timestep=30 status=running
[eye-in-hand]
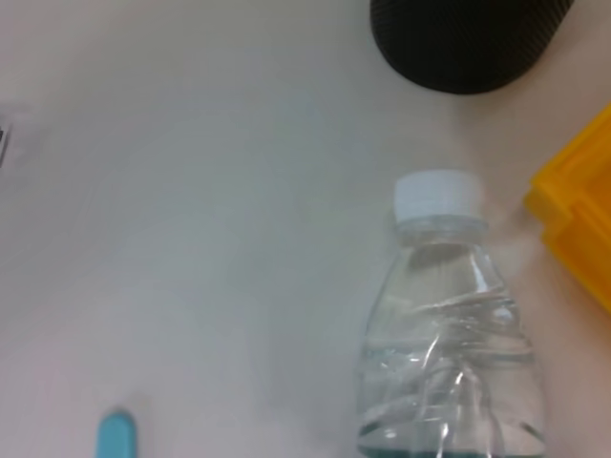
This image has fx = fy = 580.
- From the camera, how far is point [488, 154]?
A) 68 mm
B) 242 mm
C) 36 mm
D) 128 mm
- B) 242 mm
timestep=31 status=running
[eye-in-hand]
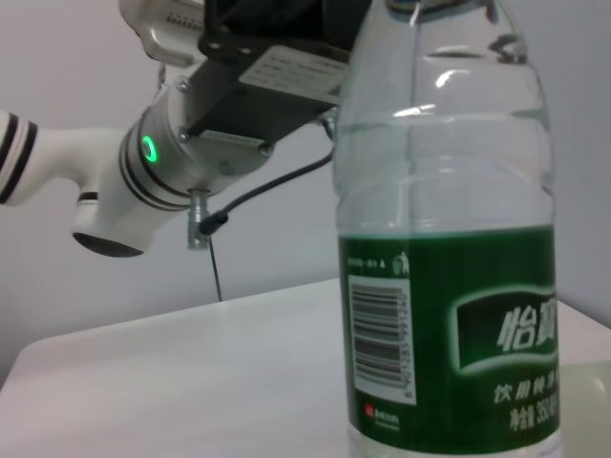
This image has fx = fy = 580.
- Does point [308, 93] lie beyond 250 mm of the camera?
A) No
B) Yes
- A) No
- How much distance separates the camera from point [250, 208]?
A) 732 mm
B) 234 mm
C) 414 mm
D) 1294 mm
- A) 732 mm
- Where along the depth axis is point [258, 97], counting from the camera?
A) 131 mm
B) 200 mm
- B) 200 mm
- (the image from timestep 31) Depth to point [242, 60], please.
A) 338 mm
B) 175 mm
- B) 175 mm
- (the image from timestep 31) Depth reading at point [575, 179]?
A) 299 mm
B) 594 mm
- B) 594 mm
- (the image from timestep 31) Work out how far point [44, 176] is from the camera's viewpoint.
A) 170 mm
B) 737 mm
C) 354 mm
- C) 354 mm
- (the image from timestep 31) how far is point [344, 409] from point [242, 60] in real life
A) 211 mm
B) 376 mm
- B) 376 mm
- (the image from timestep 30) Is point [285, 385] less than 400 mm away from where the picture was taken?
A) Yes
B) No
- A) Yes
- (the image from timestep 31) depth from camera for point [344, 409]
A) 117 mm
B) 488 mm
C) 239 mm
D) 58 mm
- B) 488 mm
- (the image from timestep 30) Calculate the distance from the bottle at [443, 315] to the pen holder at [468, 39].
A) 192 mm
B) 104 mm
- B) 104 mm
